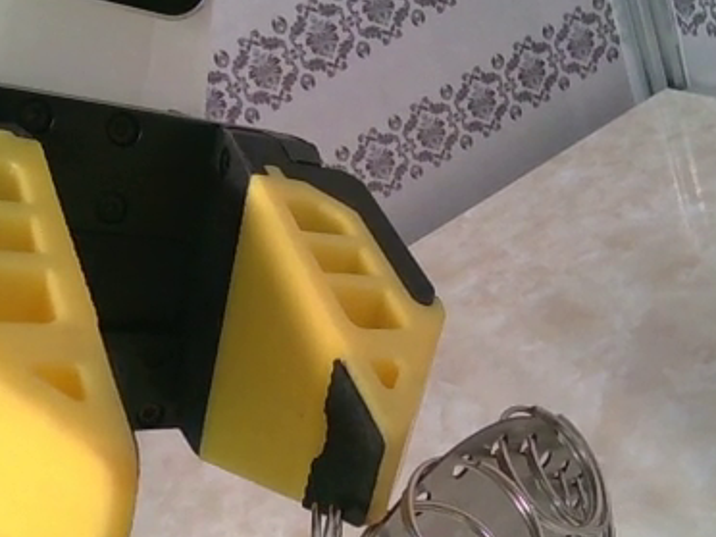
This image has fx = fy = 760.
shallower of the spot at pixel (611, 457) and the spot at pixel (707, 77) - The spot at pixel (611, 457)
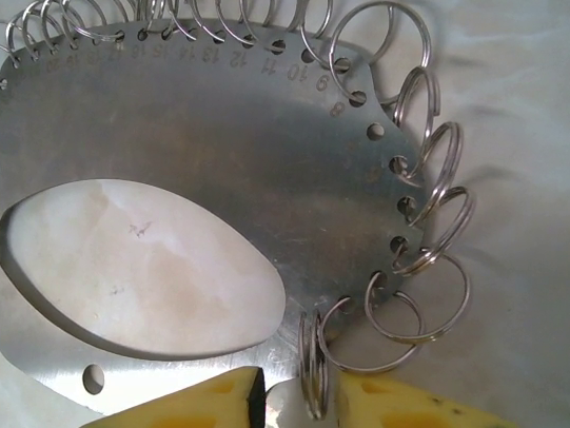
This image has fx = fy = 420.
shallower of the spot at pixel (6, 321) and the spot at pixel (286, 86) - The spot at pixel (286, 86)
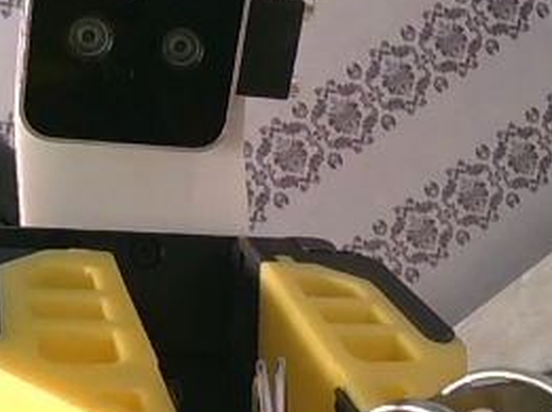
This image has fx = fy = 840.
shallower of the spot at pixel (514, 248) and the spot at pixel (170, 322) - The spot at pixel (170, 322)
